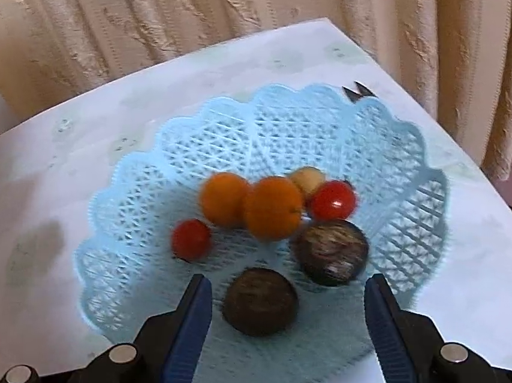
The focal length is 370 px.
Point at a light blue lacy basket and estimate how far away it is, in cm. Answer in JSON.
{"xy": [130, 275], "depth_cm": 20.8}
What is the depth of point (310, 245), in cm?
20.1
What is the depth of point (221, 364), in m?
0.165
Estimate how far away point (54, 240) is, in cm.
28.9
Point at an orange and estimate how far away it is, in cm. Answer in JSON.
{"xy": [274, 202], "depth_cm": 21.5}
